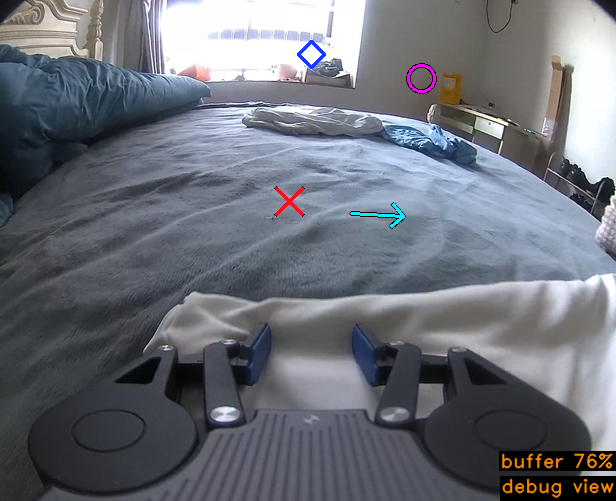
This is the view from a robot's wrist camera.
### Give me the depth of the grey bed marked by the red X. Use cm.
33 centimetres.

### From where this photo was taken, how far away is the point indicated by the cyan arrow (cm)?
31 centimetres.

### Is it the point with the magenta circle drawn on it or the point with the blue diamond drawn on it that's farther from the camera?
The point with the blue diamond drawn on it.

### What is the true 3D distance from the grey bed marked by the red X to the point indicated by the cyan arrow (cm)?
13 centimetres.

